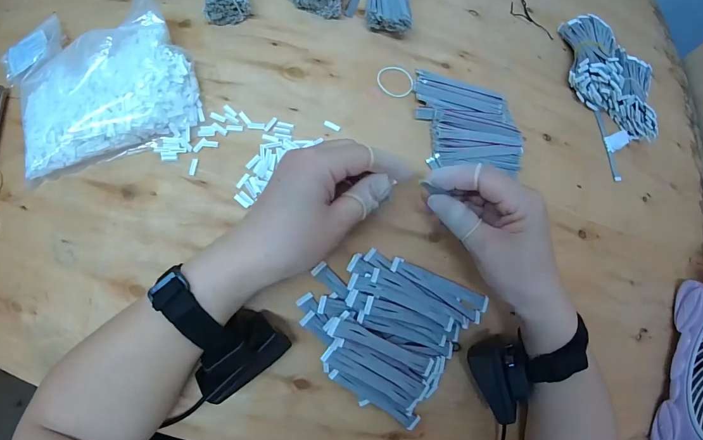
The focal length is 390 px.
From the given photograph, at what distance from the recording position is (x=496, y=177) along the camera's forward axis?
242 mm

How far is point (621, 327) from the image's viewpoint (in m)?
0.34

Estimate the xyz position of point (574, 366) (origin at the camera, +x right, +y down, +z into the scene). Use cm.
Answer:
(16.9, 10.4, 23.8)

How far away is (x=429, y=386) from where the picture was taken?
284 mm

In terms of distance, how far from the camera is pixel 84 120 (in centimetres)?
24.1

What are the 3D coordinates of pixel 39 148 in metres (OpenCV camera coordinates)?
(-0.247, -0.059, 0.235)

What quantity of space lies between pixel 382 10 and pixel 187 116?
0.20 m

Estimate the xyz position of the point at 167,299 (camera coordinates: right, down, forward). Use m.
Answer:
(-0.103, 0.046, 0.200)

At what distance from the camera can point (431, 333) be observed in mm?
291

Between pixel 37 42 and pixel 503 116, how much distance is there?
1.507ft

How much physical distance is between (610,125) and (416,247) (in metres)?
0.31

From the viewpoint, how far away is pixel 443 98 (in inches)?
12.95

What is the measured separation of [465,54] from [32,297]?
0.47 m

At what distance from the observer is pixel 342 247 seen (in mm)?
302

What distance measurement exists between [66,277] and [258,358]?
0.17 m

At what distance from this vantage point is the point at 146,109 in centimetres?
25.3

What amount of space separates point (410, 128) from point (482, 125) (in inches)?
2.68

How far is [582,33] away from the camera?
0.36 meters
